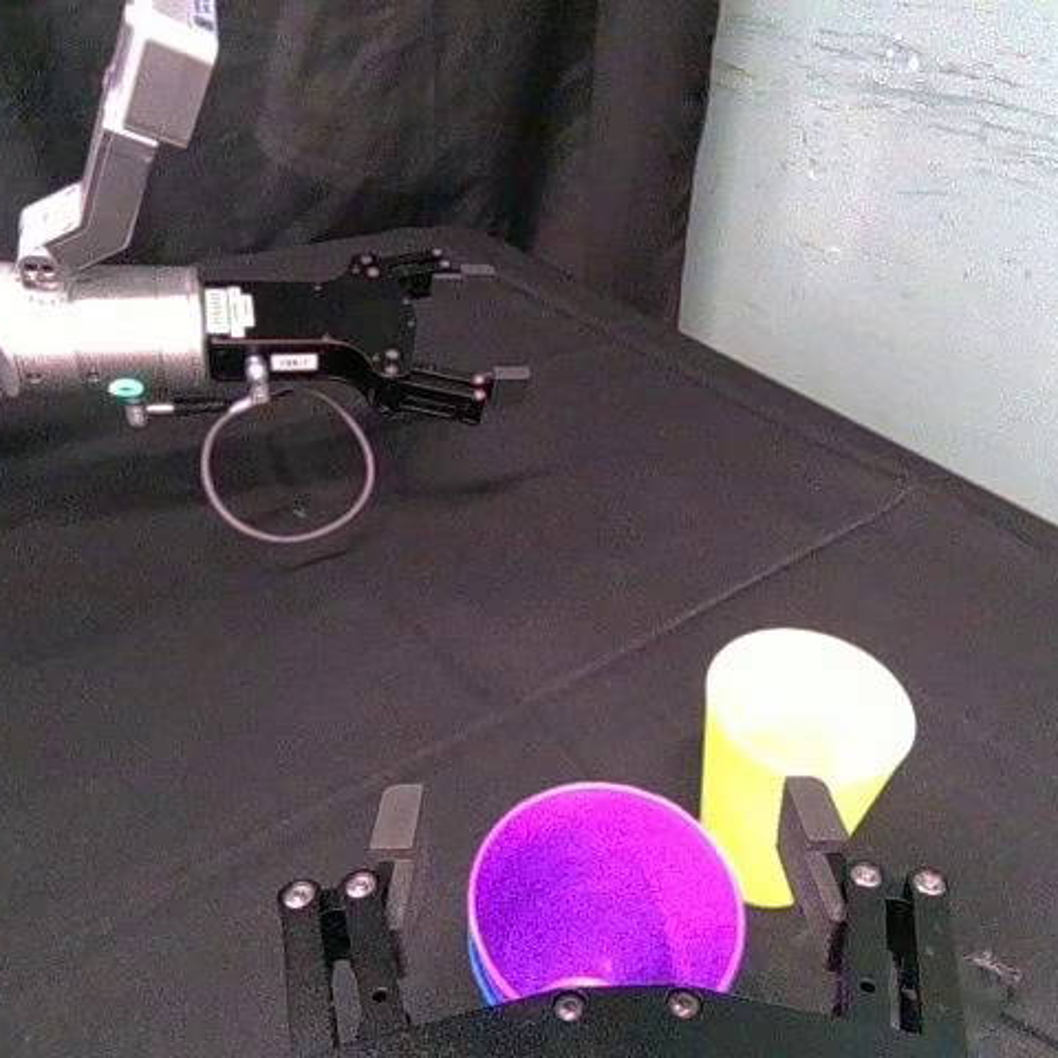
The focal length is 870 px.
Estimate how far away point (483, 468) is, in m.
0.519
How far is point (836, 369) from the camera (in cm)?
91.2
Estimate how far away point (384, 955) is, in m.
0.144
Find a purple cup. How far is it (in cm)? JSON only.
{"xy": [600, 887], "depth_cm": 24.1}
